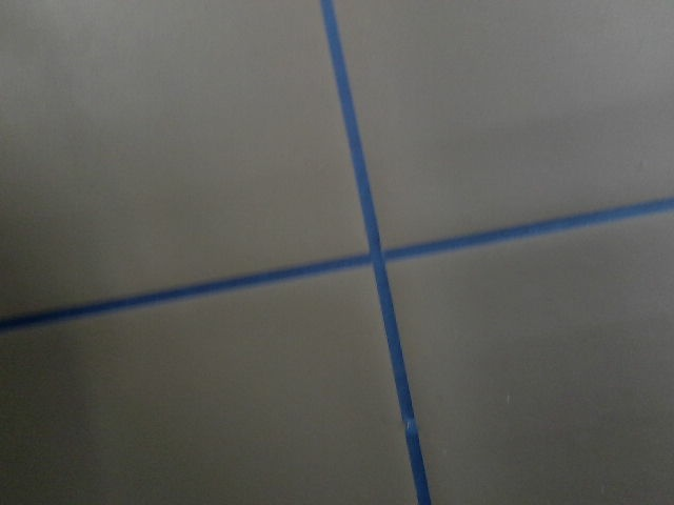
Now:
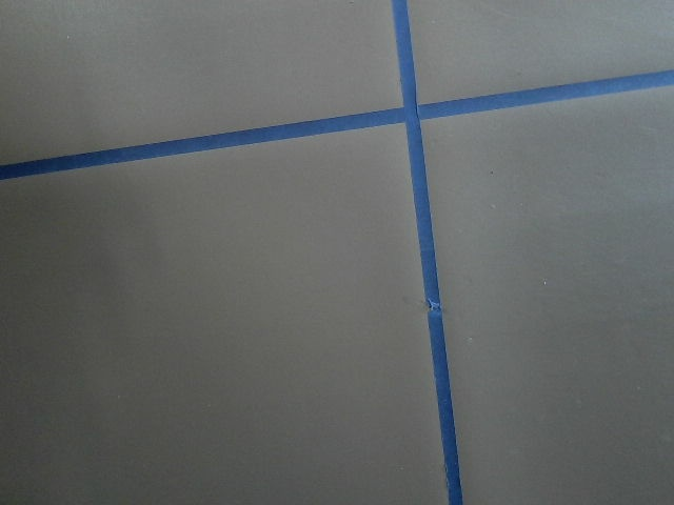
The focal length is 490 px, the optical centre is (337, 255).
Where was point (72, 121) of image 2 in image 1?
[82, 278]
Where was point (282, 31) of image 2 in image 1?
[261, 193]
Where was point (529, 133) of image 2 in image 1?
[481, 269]
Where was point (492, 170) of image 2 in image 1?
[451, 303]
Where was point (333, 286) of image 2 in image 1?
[319, 411]
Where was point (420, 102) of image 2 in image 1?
[384, 249]
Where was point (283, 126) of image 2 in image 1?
[267, 274]
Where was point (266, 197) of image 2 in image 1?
[255, 335]
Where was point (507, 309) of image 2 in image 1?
[475, 425]
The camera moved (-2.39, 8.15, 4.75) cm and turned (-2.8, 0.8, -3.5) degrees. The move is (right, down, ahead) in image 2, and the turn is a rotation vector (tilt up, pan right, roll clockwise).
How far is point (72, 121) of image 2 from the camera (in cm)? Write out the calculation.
Same point in image 1: (82, 278)
Lens distortion: small
Corrected for the turn = (82, 278) rotated by (2.8, -0.8, 3.5) degrees = (73, 238)
Disparity in y = 238 - 121 = 117 px
Pixels from centre = 238 - 255 = -17 px
Depth = (focal length * move down - pixels from centre * move ahead) / disparity = (490 * 8.15 - (-17) * 4.75) / 117 = (3993.5 - (-80.75)) / 117 = 4074.25 / 117 = 34.8 cm
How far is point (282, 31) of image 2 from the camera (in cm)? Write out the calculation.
Same point in image 1: (261, 193)
Lens distortion: small
Corrected for the turn = (261, 193) rotated by (2.8, -0.8, 3.5) degrees = (258, 164)
Disparity in y = 164 - 31 = 133 px
Pixels from centre = 164 - 255 = -91 px
Depth = (focal length * move down - pixels from centre * move ahead) / disparity = (490 * 8.15 - (-91) * 4.75) / 133 = (3993.5 - (-432.25)) / 133 = 4425.75 / 133 = 33.3 cm
